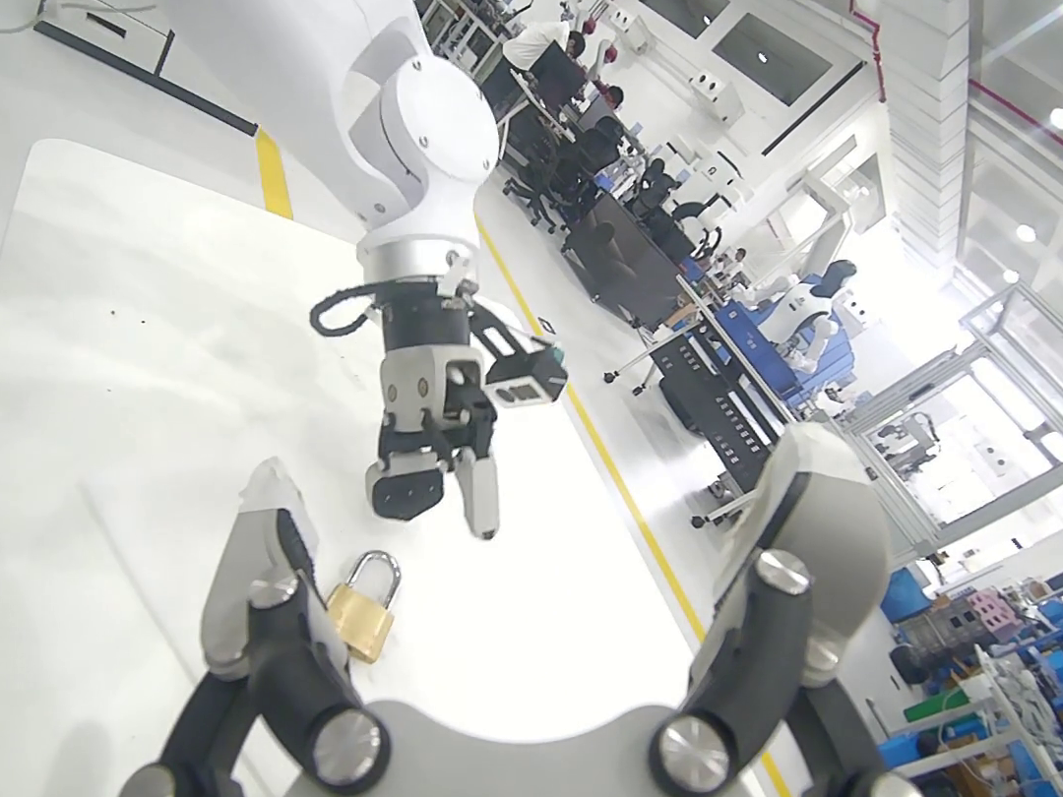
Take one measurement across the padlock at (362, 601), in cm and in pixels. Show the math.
Real size ≈ 4.2 cm
Opposite edges: (333, 589), (391, 613)
Apparent size = √((391 - 333)² + (613 - 589)²) = 63 px
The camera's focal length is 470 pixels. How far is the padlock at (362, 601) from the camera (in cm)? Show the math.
Depth = focal length · real size / apparent size = 470 · 4.2 / 63 = 31.3 cm
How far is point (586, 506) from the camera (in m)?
0.58
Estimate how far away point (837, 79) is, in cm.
465.3
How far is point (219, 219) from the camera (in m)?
0.45
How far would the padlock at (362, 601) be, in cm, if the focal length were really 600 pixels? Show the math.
Depth = focal length · real size / apparent size = 600 · 4.2 / 63 = 40.0 cm
